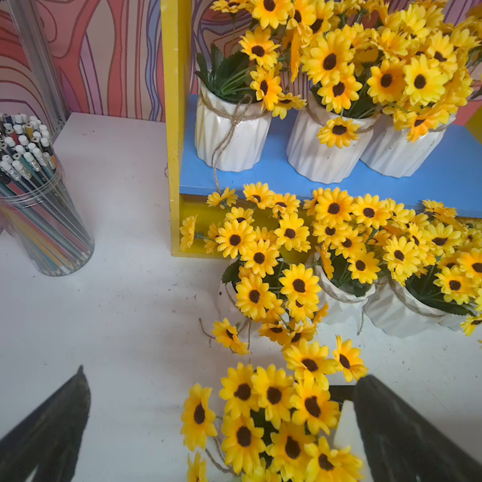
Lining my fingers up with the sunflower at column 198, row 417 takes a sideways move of 0.6in left.
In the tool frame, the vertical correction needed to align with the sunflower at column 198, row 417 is 4.6in down.
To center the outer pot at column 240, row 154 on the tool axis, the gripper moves 1.0in right and 1.0in up.
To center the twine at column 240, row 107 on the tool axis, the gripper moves 0.8in right and 2.9in up.
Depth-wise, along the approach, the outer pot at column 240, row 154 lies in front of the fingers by 10.3in.
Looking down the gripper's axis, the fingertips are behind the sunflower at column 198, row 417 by 2.4in.
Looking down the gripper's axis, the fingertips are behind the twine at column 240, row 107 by 9.4in.
